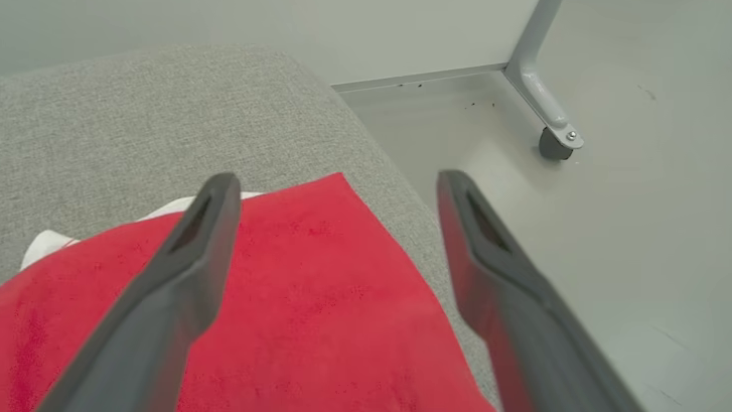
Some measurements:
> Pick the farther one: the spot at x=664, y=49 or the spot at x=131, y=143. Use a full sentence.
Out of the spot at x=664, y=49 and the spot at x=131, y=143, the one further from the camera is the spot at x=664, y=49.
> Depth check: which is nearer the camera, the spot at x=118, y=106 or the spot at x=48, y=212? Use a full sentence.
Checking the spot at x=118, y=106 against the spot at x=48, y=212, the one with less depth is the spot at x=48, y=212.
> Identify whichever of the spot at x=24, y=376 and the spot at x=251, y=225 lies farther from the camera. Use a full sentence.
Comparing the spot at x=24, y=376 with the spot at x=251, y=225, the object at greater depth is the spot at x=251, y=225.
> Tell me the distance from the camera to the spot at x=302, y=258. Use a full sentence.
The depth of the spot at x=302, y=258 is 22.2 cm.
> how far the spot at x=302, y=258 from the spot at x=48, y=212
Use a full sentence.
distance from the spot at x=302, y=258 to the spot at x=48, y=212 is roughly 13.6 cm
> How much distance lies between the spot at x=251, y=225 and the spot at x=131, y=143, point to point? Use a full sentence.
A straight line from the spot at x=251, y=225 to the spot at x=131, y=143 would be 11.6 cm long.
